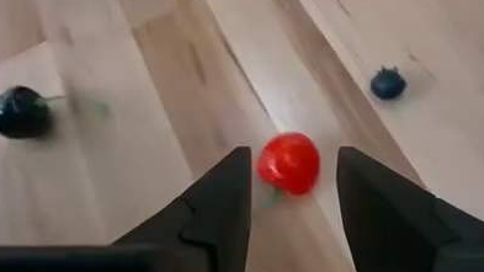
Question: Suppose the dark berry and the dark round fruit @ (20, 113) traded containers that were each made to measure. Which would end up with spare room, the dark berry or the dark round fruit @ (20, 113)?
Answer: the dark berry

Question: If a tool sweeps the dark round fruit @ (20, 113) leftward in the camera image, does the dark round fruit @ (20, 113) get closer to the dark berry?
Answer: no

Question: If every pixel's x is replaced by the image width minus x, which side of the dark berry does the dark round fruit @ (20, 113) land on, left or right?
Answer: right

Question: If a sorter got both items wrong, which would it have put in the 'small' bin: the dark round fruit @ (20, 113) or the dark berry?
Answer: the dark round fruit

